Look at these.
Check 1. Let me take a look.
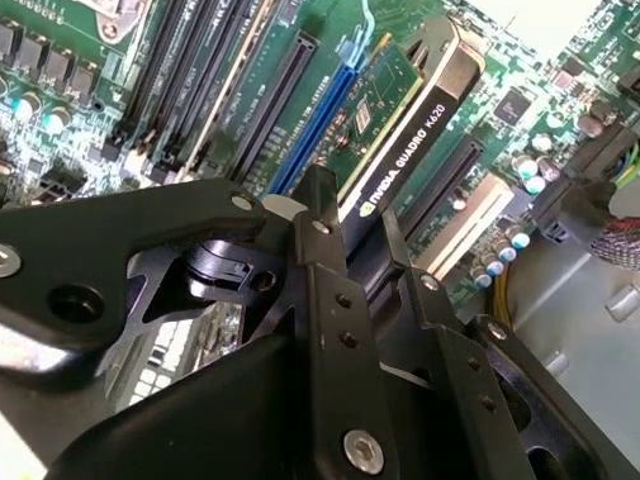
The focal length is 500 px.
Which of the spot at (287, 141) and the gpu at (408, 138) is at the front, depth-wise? The gpu at (408, 138)
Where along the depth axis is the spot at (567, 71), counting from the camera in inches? 7.7 inches
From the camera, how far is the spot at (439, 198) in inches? 8.8 inches
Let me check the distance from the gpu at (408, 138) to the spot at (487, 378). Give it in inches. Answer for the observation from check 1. 2.5 inches
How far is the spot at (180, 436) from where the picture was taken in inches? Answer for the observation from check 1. 2.4 inches
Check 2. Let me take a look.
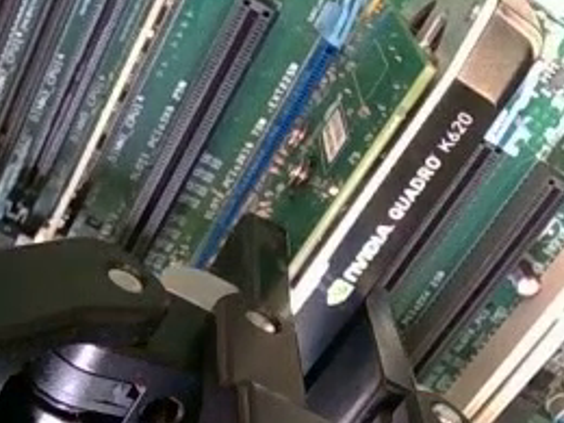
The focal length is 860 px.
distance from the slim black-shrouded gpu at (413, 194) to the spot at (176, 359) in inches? 1.9 inches
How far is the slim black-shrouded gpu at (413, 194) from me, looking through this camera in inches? 5.3 inches
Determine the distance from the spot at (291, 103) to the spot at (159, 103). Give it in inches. 1.2 inches
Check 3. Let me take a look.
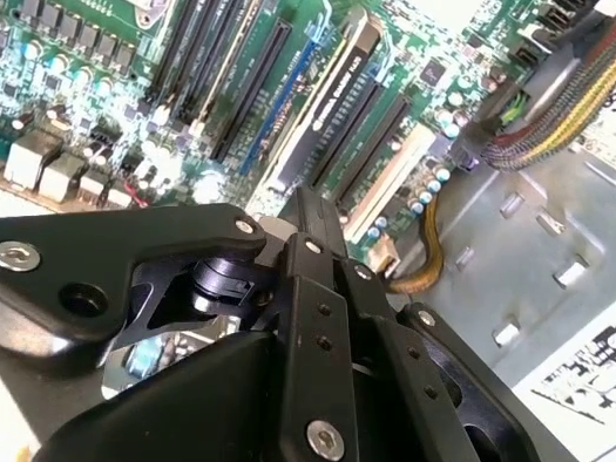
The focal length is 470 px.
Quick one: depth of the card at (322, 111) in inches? 8.2 inches
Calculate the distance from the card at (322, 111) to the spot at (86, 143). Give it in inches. 6.3 inches
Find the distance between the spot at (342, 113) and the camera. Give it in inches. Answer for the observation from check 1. 6.6 inches
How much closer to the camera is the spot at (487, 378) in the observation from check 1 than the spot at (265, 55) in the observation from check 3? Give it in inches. 6.6 inches
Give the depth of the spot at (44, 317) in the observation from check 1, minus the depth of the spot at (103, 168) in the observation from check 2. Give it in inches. -5.8 inches
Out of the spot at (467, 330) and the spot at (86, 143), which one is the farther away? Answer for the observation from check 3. The spot at (86, 143)
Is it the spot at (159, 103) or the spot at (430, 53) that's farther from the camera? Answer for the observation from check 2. The spot at (159, 103)
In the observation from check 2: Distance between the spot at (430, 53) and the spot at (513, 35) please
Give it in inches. 0.5 inches
